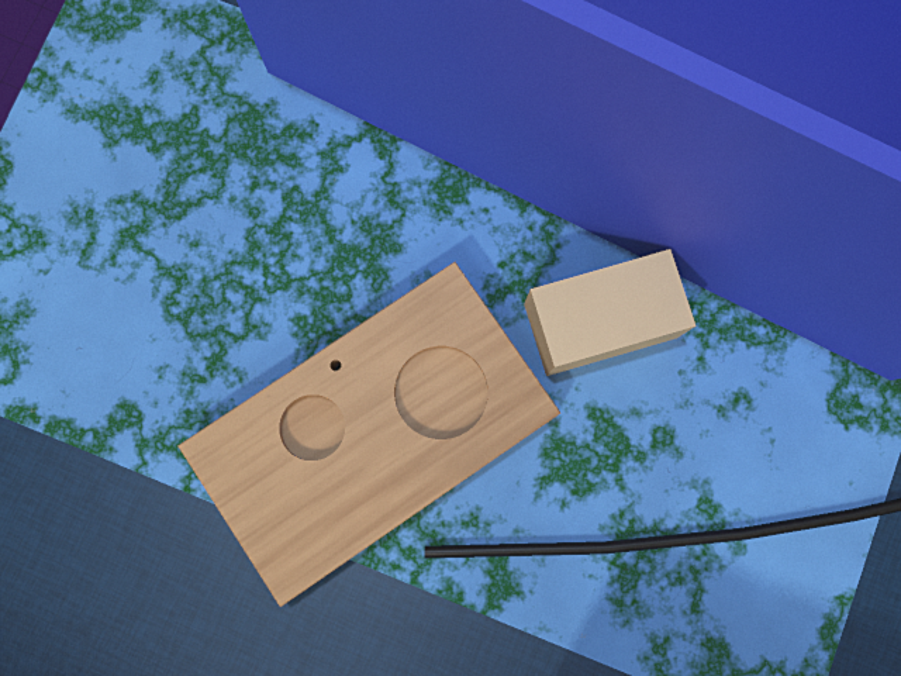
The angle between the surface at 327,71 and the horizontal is 90°.
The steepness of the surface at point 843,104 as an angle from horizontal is 0°.
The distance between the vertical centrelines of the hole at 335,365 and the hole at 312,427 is 1 inch.
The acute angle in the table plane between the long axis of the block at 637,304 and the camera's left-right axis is 16°.
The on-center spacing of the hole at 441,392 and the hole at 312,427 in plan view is 2 inches.
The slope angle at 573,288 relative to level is 0°.
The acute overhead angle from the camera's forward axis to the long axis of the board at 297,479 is 55°.
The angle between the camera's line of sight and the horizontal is 81°.
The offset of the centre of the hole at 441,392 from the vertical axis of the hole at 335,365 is 2 inches.
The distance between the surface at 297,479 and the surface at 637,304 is 6 inches.
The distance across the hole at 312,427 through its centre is 1 inch.
